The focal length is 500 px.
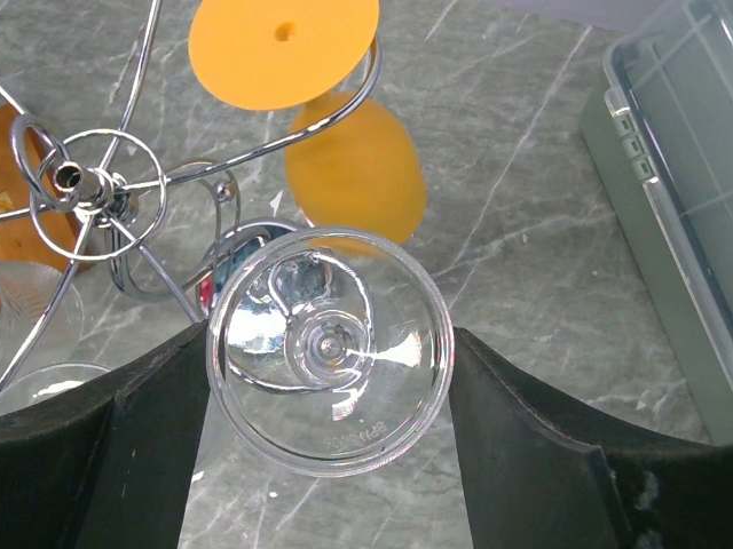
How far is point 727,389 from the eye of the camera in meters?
0.40

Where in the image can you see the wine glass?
(330, 349)

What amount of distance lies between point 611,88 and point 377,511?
43.6 cm

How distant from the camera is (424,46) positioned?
554 millimetres

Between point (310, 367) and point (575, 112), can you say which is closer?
point (310, 367)

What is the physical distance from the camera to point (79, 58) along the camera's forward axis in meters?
0.56

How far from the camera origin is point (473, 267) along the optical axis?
20.20 inches

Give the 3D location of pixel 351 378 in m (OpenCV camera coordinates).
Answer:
(-0.005, 0.031, 0.148)

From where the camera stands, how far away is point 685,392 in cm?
48.8

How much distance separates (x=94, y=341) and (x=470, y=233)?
410 mm

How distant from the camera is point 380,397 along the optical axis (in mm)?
143

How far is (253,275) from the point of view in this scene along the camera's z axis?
148 mm

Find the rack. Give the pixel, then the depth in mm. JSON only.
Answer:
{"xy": [91, 183], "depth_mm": 185}

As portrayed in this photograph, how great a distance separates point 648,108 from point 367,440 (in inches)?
15.39

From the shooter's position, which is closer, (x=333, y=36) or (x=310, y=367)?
(x=310, y=367)

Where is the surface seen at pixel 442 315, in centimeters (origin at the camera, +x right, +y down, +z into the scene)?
(2.1, 1.1, 14.2)

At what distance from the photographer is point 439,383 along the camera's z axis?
0.454 ft

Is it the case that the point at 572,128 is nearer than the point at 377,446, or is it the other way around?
the point at 377,446

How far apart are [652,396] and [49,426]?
1.762 feet
